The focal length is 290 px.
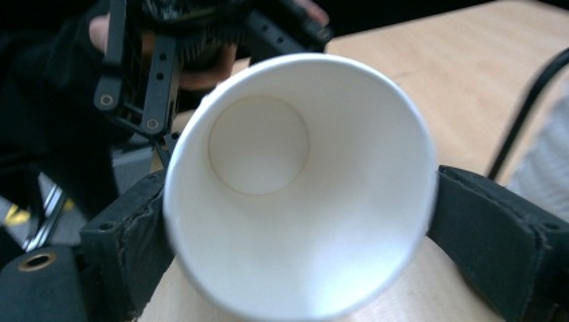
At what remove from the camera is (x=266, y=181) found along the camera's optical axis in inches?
4.96

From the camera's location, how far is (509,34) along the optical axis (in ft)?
1.311

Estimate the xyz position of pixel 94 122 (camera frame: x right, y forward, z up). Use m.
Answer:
(-0.181, 0.278, 0.038)

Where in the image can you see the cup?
(289, 187)

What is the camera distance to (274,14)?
156 mm

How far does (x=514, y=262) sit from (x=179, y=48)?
150 millimetres

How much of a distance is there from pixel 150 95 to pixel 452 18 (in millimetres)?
512

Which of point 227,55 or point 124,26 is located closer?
point 124,26

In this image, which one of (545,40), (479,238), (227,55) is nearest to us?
(479,238)

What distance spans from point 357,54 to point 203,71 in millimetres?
305

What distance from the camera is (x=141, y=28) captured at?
0.461ft

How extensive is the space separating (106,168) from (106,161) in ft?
0.037

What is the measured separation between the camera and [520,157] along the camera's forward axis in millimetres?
247

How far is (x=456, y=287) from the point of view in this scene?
0.598ft

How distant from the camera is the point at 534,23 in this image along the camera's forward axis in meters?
0.410

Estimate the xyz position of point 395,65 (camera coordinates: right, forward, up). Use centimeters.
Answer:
(14.9, 38.7, 12.9)

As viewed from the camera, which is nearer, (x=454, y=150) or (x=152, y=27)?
(x=152, y=27)

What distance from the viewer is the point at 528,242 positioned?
57 mm
